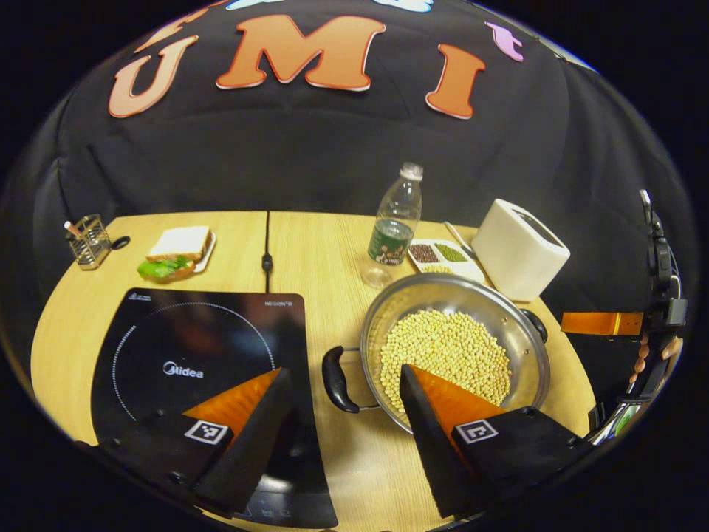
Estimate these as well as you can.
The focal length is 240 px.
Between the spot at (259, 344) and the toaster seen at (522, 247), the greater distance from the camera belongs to the toaster seen at (522, 247).
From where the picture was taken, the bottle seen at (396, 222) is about 13.2 inches away.
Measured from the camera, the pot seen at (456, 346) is 12.4 inches away.
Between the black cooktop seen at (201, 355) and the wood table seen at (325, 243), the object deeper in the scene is the wood table.
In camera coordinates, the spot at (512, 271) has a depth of 16.0 inches.
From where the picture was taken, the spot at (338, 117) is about 16.8 inches away.
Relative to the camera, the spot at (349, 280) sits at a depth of 16.5 inches.
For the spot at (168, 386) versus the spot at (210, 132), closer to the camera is the spot at (168, 386).
